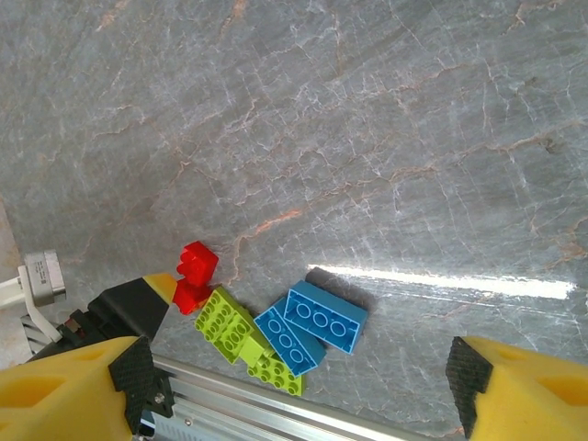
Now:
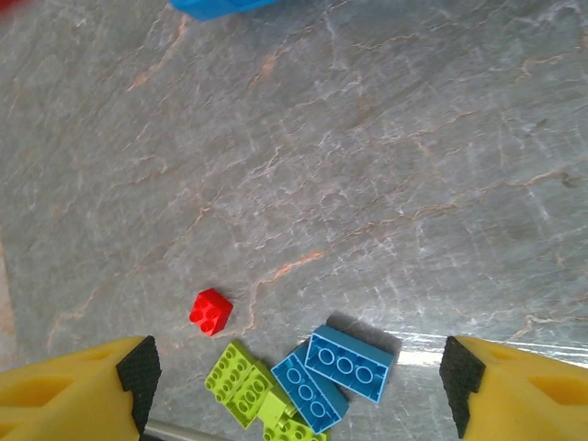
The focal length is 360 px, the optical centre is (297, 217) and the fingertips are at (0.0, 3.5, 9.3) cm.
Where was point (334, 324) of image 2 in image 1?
[312, 280]
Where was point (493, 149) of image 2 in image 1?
[477, 109]
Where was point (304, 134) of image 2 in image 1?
[280, 86]
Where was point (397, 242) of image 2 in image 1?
[373, 203]
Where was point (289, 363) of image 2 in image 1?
[271, 314]
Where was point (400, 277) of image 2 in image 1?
[375, 238]
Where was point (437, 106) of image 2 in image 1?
[420, 58]
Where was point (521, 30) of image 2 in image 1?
out of view
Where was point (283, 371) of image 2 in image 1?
[264, 321]
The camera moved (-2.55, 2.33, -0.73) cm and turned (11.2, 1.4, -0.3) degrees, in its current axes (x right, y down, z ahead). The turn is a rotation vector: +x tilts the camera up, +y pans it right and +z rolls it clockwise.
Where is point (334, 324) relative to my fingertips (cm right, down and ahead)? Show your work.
Match in image 1: (312, 280)
Lens distortion: small
Without the rotation = (312, 280) rotated by (-11.2, -1.4, 0.3) degrees = (303, 356)
Disparity in y = 356 − 324 = 32 px
Pixels from centre = 356 − 217 = 139 px
Depth = (focal length × move down − pixels from centre × move ahead) / disparity = (360 × 2.33 − 139 × (-0.73)) / 32 = (838.8 − (-101.47)) / 32 = 940.27 / 32 = 29.4 cm
Right of the camera = (x − centre x) × depth / focal length = (334 − 297) × 29.4 / 360 = 3.0 cm
Down from the camera = (y − centre y) × depth / focal length = (324 − 217) × 29.4 / 360 = 8.7 cm
Offset = (right, down, depth) − fingertips = (3.0, 8.7, 29.4) − (0.0, 3.5, 9.3) = (3.0, 5.2, 20.1) cm
Would the fingertips close on that exact spot? no
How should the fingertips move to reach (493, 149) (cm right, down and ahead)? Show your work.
Match in image 1: (477, 109)
Lens distortion: small
Without the rotation = (477, 109) rotated by (-11.2, -1.4, 0.3) degrees = (460, 184)
Disparity in y = 184 − 149 = 35 px
Pixels from centre = 184 − 217 = -33 px
Depth = (focal length × move down − pixels from centre × move ahead) / disparity = (360 × 2.33 − (-33) × (-0.73)) / 35 = (838.8 − 24.09) / 35 = 814.71 / 35 = 23.3 cm
Right of the camera ≈ 12.8 cm
Down from the camera ≈ -4.5 cm
Offset = (right, down, depth) − fingertips = (12.8, -4.5, 23.3) − (0.0, 3.5, 9.3) = (12.8, -8.0, 14.0) cm
Would the fingertips close on that exact spot? no
